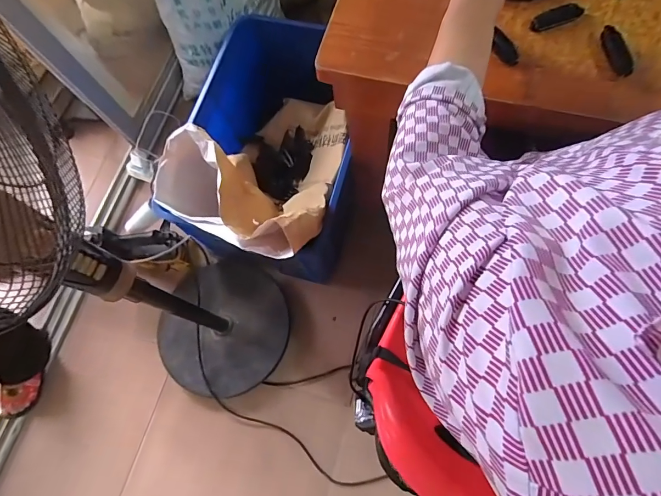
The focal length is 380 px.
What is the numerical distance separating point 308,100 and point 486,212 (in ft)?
3.13

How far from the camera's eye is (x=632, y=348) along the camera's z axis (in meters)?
0.13

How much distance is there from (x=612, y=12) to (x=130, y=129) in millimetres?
1139

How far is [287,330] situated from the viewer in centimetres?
101.2

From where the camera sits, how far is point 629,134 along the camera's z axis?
0.27 metres

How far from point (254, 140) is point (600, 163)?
985 millimetres

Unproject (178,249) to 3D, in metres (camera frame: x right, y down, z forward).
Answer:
(-0.398, 0.005, 0.990)

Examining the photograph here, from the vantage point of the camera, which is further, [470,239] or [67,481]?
[67,481]

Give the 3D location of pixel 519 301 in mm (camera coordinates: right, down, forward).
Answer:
(73, 21, 146)

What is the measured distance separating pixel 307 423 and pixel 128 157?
932 mm

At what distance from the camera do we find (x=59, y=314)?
1.04m

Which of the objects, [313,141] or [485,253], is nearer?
[485,253]

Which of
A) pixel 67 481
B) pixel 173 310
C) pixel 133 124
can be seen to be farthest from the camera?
pixel 133 124

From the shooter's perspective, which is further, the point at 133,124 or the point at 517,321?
the point at 133,124

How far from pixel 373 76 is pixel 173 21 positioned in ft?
2.62

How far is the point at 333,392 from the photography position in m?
0.97

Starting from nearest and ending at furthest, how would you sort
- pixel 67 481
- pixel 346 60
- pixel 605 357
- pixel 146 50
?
pixel 605 357 → pixel 346 60 → pixel 67 481 → pixel 146 50

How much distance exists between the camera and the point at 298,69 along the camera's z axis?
1.06 meters

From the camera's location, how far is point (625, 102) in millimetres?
494

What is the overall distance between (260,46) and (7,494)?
1.30 m

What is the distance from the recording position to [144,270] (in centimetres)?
103.7

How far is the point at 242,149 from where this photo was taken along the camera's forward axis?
3.660 ft

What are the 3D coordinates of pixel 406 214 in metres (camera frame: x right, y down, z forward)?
(0.062, -0.027, 0.306)
